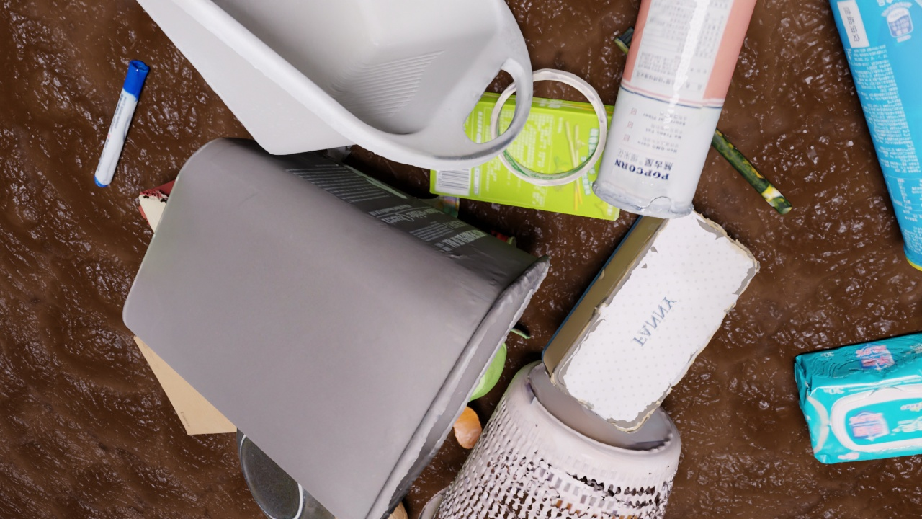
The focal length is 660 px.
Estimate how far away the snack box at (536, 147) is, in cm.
52.4
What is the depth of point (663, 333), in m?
0.481
